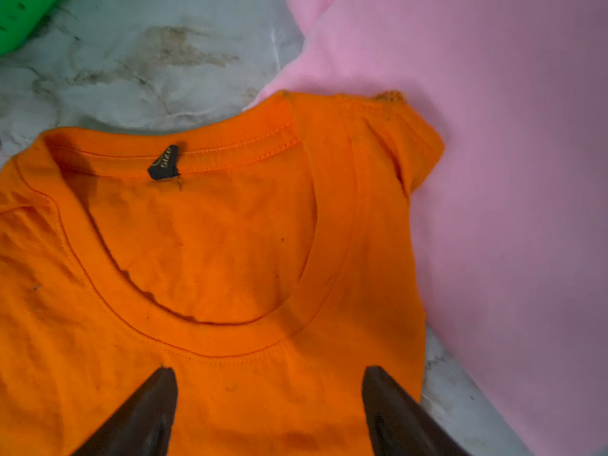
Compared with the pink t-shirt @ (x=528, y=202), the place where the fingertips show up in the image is lower.
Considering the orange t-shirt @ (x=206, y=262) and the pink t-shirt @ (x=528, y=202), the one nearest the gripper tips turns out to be the orange t-shirt.
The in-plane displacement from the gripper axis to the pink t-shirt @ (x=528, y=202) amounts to 13.0 cm right and 4.1 cm up.
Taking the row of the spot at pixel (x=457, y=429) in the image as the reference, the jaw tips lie above it.
